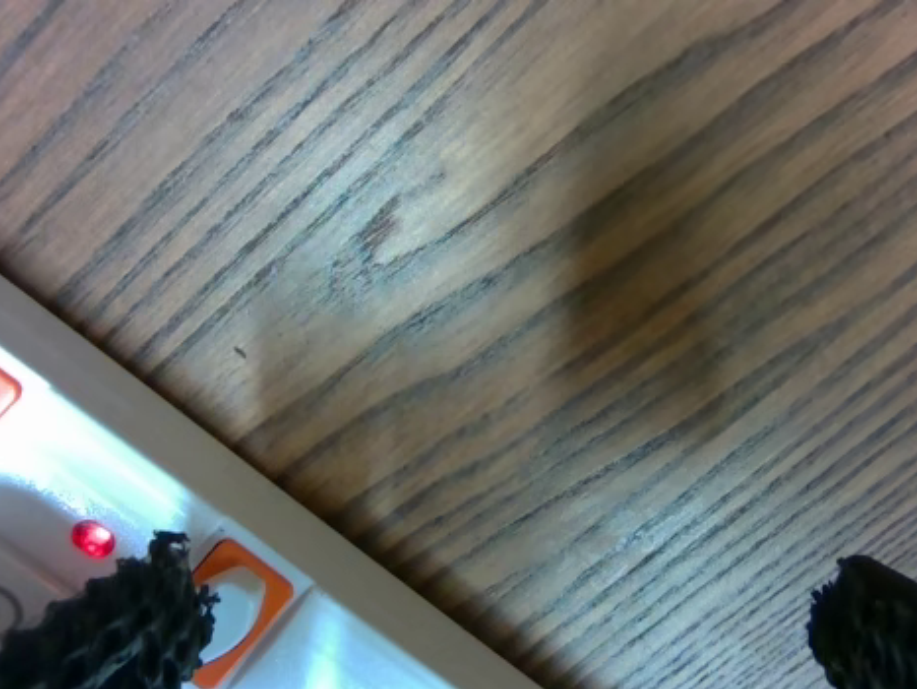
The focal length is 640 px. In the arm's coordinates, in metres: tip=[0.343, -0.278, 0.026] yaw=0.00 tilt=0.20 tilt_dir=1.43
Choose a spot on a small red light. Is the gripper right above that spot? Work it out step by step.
Small red light: pixel (93, 538)
Where the gripper would land: (518, 493)
Offset right in the image: about -0.068 m
Offset up in the image: about 0.003 m
Image right, in the arm's axes = (cos(yaw), sin(yaw)) = (cos(0.00), sin(0.00)) = (1.000, 0.000)
Image up, in the arm's axes = (-sin(yaw), cos(yaw)) = (0.000, 1.000)
Move = offset right * image right + offset up * image up = -0.068 * (1.000, 0.000) + 0.003 * (0.000, 1.000) = (-0.068, 0.003) m
Target = tip + move = (0.343, -0.278) + (-0.068, 0.003) = (0.275, -0.275) m
Length of the move = sqrt((-0.068)^2 + 0.003^2) = 0.068 m
Lined up (within 0.02 m)? 0.068 >= 0.02, so no
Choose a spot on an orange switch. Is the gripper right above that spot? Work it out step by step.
Orange switch: pixel (229, 560)
Where the gripper would land: (518, 493)
Offset right in the image: about -0.048 m
Offset up in the image: about -0.003 m
Image right, in the arm's axes = (cos(yaw), sin(yaw)) = (cos(0.00), sin(0.00)) = (1.000, 0.000)
Image up, in the arm's axes = (-sin(yaw), cos(yaw)) = (0.000, 1.000)
Move = offset right * image right + offset up * image up = -0.048 * (1.000, 0.000) + (-0.003) * (0.000, 1.000) = (-0.048, -0.003) m
Target = tip + move = (0.343, -0.278) + (-0.048, -0.003) = (0.295, -0.281) m
Length of the move = sqrt((-0.048)^2 + (-0.003)^2) = 0.048 m
Lined up (within 0.02 m)? 0.048 >= 0.02, so no
